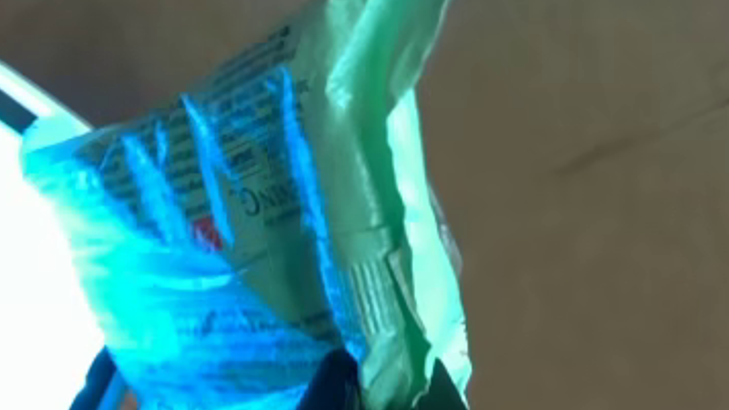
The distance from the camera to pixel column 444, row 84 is 20.6 centimeters.
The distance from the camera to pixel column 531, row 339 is 26.4 centimeters.
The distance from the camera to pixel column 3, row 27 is 21.7 centimeters.
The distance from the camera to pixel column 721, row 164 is 20.6 centimeters.
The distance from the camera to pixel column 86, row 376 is 15.0 centimeters.
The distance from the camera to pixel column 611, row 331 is 25.6 centimeters.
